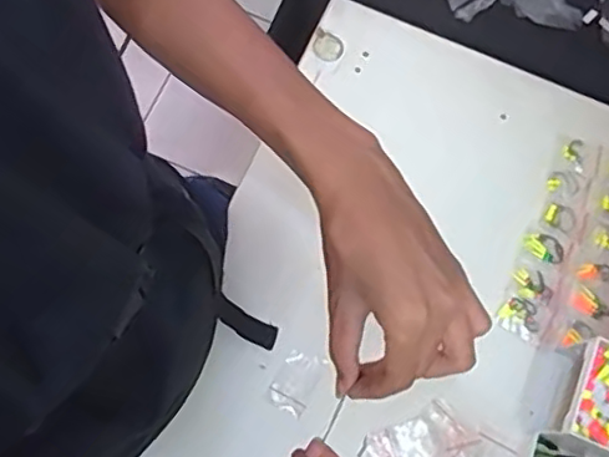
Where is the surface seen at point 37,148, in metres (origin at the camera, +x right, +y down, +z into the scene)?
(-0.120, -0.036, 0.312)

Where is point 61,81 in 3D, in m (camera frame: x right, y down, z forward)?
(-0.113, -0.068, 0.323)

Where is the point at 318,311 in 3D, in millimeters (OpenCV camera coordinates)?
(13, 84, 726)

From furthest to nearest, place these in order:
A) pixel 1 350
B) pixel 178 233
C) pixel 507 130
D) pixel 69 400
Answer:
pixel 507 130, pixel 178 233, pixel 69 400, pixel 1 350

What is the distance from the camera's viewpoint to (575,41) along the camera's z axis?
81.3cm

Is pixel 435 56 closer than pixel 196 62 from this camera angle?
No

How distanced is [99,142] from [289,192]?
0.390 meters

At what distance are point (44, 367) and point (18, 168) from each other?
0.471 feet

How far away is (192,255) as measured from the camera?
0.543 m

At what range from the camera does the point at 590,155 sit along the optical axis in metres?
0.792

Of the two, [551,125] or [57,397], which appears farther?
[551,125]

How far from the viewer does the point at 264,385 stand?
704 millimetres

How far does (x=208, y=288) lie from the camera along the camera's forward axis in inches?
23.34

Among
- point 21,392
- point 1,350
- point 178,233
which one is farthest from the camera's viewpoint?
point 178,233

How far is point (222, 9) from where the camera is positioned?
1.460 feet

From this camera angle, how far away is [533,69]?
0.812m

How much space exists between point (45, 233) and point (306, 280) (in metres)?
0.424

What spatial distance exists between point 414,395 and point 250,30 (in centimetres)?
41.9

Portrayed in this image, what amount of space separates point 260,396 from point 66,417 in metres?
0.273

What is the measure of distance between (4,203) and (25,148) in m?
0.025

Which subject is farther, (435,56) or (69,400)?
(435,56)

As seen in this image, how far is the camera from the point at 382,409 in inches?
28.02

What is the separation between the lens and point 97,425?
49.0 centimetres
